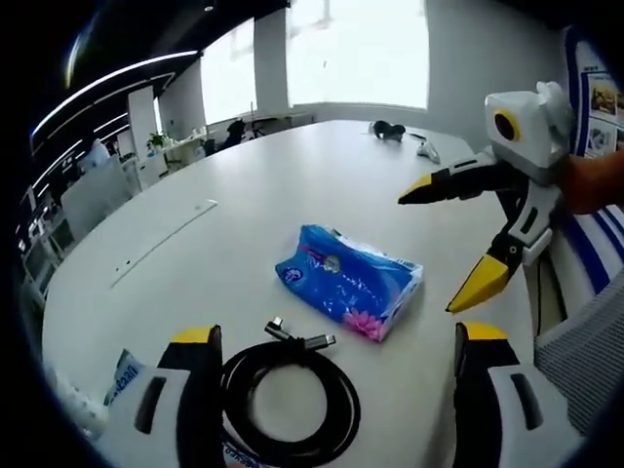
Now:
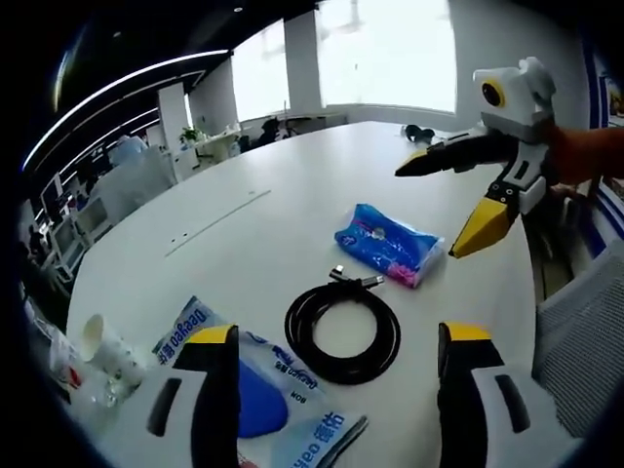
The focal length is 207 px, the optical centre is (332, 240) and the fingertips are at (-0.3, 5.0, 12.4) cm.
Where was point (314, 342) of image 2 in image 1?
[251, 418]
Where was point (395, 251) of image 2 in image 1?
[354, 289]
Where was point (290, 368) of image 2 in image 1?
[226, 446]
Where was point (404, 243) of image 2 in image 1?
[365, 277]
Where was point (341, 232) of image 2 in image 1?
[284, 263]
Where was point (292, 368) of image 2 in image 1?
[229, 446]
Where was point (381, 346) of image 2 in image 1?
[334, 426]
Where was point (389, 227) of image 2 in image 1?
[345, 256]
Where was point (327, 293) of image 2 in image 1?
[263, 355]
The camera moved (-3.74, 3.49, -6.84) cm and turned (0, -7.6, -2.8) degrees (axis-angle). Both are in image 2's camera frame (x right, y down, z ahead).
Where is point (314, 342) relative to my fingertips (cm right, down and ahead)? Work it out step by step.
Match in image 1: (251, 418)
Lens distortion: too large to triangulate
Depth ≈ 18.1 cm
Right of the camera ≈ -1.7 cm
Down from the camera ≈ 9.8 cm
From the fingertips = (right, down, depth) − fingertips = (-1.7, 9.8, 18.1) − (-0.3, 5.0, 12.4) = (-1.4, 4.8, 5.7) cm
If I closed now, would that point be between the fingertips? no
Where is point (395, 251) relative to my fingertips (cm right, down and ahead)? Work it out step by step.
Match in image 1: (354, 289)
Lens distortion: small
Corrected for the turn = (354, 289) rotated by (0, 7.6, 2.8) degrees = (380, 292)
Shift in y = 292 − 251 = 41 px
Pixels from centre = 292 − 240 = 52 px
Depth = (focal length × move down − pixels from centre × move ahead) ÷ shift = (207 × 3.49 − 52 × (-6.84)) ÷ 41 = (722.43 − (-355.68)) ÷ 41 = 1078.11 ÷ 41 = 26.3 cm
Right of the camera ≈ 8.3 cm
Down from the camera ≈ 1.4 cm
From the fingertips = (right, down, depth) − fingertips = (8.3, 1.4, 26.3) − (-0.3, 5.0, 12.4) = (8.6, -3.6, 13.9) cm
If I closed now, would that point be between the fingertips? no
